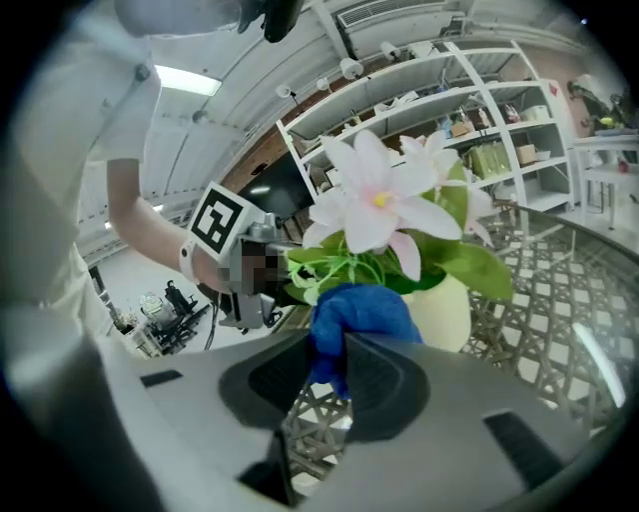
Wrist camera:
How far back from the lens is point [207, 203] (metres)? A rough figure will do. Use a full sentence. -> The camera is separated from point [207, 203] by 0.13 metres.
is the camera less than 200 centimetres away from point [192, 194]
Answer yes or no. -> No.
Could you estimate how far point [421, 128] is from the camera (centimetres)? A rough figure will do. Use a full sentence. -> Relative to the camera, point [421, 128] sits at a depth of 127 centimetres.
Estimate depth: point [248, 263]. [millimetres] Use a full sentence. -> The distance from the camera to point [248, 263] is 142 millimetres.
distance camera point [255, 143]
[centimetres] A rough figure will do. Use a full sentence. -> Point [255, 143] has a depth from the camera of 211 centimetres.
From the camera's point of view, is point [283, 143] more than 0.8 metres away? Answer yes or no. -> Yes.
